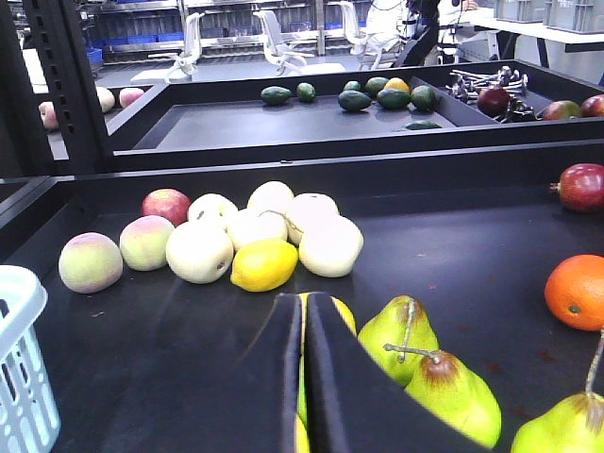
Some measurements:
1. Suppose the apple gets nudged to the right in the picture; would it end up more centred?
Yes.
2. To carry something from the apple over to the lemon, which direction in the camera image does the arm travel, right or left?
Right.
